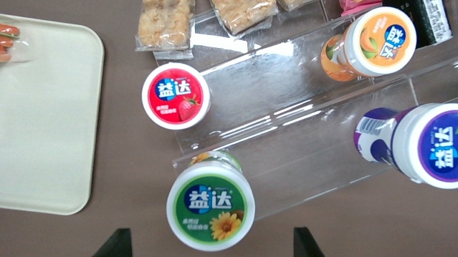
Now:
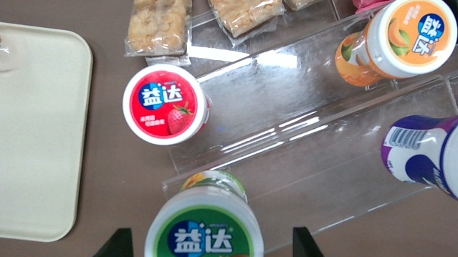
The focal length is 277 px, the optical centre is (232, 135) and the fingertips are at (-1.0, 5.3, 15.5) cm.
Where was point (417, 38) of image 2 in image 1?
[383, 44]
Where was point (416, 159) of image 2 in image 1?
[377, 143]
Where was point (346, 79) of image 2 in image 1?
[330, 75]
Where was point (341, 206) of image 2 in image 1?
[320, 181]
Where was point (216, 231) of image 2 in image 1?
[219, 193]
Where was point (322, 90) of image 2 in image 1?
[309, 84]
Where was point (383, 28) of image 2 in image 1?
[356, 36]
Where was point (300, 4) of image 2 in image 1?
[292, 6]
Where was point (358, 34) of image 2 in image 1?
[339, 36]
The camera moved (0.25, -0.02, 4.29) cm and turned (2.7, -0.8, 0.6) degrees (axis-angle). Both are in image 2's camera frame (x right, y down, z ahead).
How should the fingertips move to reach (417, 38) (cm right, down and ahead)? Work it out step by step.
In image 1: (383, 44)
Lens distortion: small
Corrected for the turn = (383, 44) rotated by (-2.7, 0.8, -0.6) degrees = (385, 56)
Parallax in x = 385 - 417 = -32 px
Pixels from centre = 385 - 232 = 153 px
Depth = (focal length * move right - pixels from centre * move ahead) / parallax = (277 * 0.25 - 153 * 4.29) / (-32) = (69.25 - 656.37) / (-32) = -587.12 / (-32) = 18.3 cm
Right of the camera: about 12.4 cm
Down from the camera: about -6.5 cm
Offset = (right, down, depth) - fingertips = (12.4, -6.5, 18.3) - (-1.0, 5.3, 15.5) = (13.4, -11.8, 2.8) cm
Would the fingertips close on that exact spot? no
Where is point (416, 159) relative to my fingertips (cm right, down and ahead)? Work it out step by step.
In image 1: (377, 143)
Lens distortion: small
Corrected for the turn = (377, 143) rotated by (-2.7, 0.8, -0.6) degrees = (382, 155)
Parallax in x = 382 - 416 = -34 px
Pixels from centre = 382 - 232 = 150 px
Depth = (focal length * move right - pixels from centre * move ahead) / parallax = (277 * 0.25 - 150 * 4.29) / (-34) = (69.25 - 643.5) / (-34) = -574.25 / (-34) = 16.9 cm
Right of the camera = (x - centre x) * depth / focal length = (416 - 232) * 16.9 / 277 = 11.2 cm
Down from the camera = (y - centre y) * depth / focal length = (159 - 135) * 16.9 / 277 = 1.5 cm
Offset = (right, down, depth) - fingertips = (11.2, 1.5, 16.9) - (-1.0, 5.3, 15.5) = (12.2, -3.8, 1.4) cm
Would the fingertips close on that exact spot? no
